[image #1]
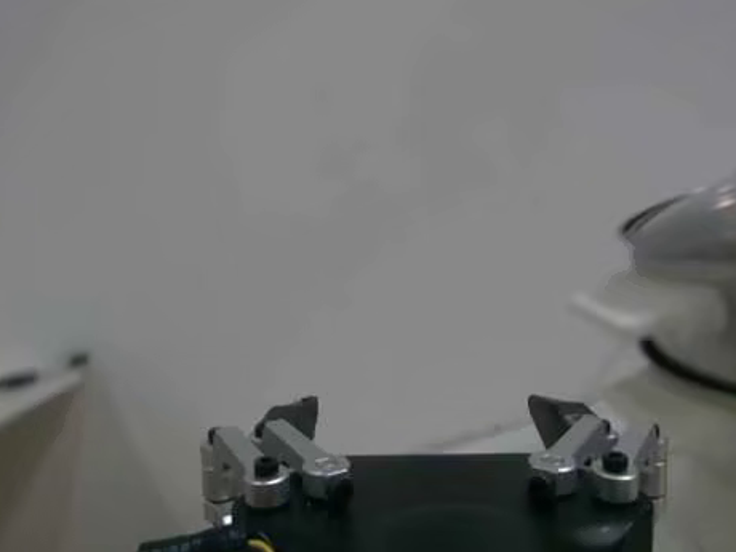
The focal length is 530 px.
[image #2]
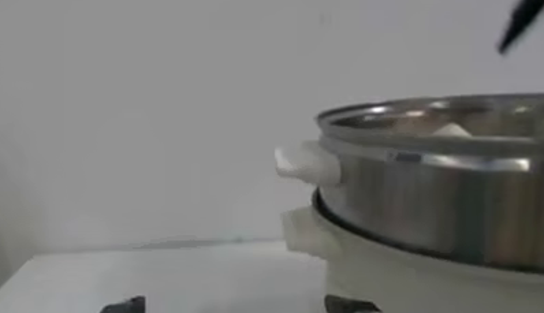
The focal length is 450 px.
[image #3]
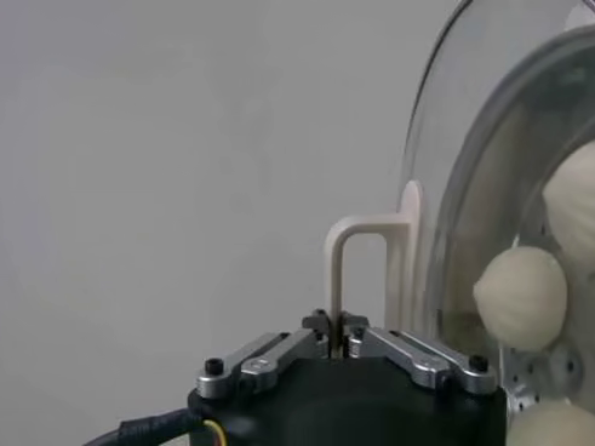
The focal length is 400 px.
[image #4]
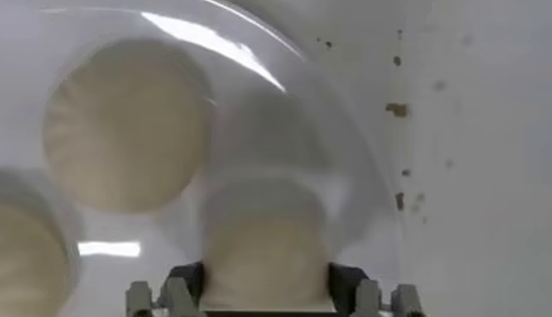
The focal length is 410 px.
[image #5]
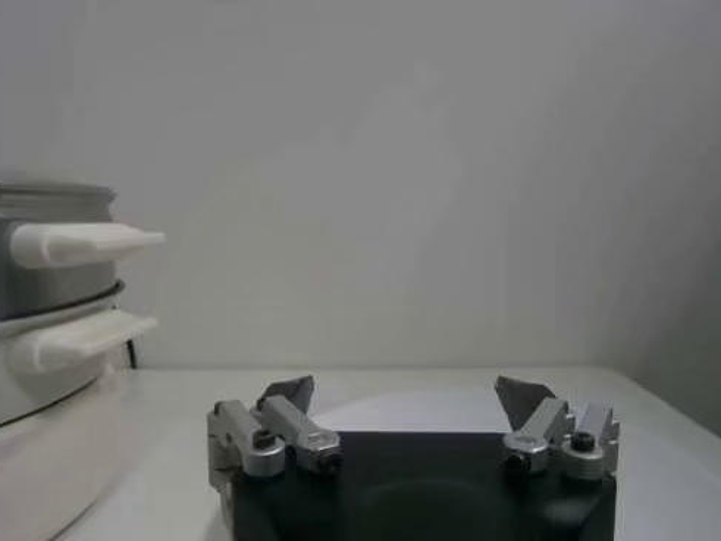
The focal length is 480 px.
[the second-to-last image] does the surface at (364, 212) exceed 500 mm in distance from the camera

no

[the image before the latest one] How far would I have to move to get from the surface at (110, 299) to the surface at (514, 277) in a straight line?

~254 mm

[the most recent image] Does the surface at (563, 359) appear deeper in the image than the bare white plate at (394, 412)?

yes

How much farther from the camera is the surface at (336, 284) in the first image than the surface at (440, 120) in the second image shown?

103 mm

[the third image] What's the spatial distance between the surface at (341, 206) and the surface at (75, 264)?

~364 mm

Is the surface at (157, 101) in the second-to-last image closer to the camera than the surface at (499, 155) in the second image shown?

yes

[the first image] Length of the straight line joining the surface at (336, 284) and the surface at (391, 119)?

~191 mm

